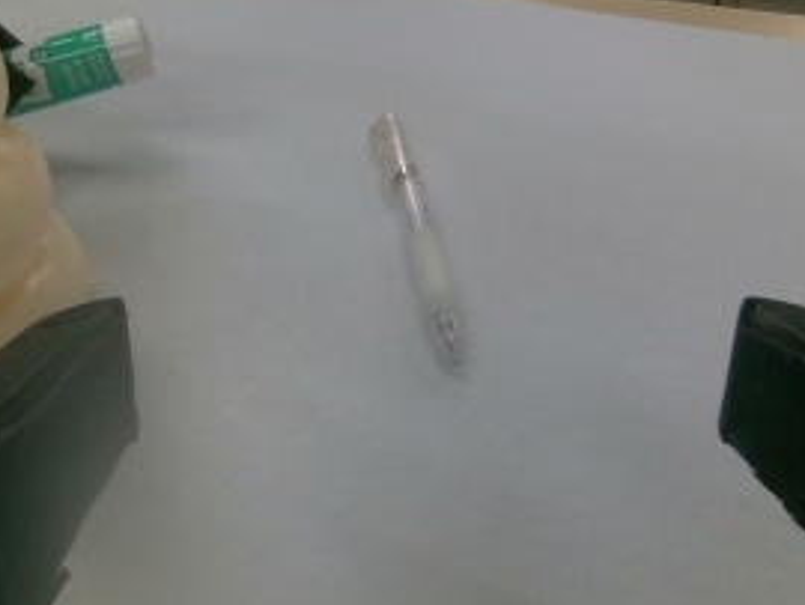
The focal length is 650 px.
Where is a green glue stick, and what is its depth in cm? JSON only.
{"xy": [90, 61], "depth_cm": 25.1}
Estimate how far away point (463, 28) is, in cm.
37.9
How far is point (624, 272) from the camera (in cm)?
20.8
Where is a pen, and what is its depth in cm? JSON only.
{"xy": [427, 266], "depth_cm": 21.3}
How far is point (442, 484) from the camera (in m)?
0.156
